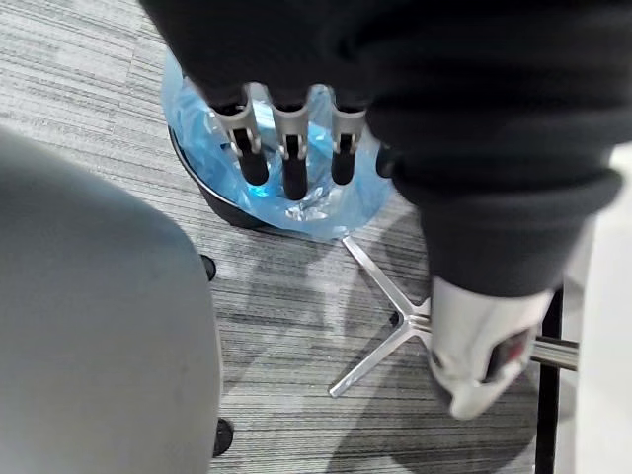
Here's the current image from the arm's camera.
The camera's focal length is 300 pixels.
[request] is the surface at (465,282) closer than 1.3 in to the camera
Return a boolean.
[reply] false
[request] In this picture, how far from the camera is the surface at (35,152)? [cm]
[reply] 11.3 cm or so.
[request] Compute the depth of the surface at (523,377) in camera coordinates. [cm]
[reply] About 78.6 cm.
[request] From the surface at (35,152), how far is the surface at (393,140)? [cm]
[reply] 13.7 cm
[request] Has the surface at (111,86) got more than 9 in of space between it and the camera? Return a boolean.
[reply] true
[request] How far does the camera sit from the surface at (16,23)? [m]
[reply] It's roughly 0.471 m from the lens.
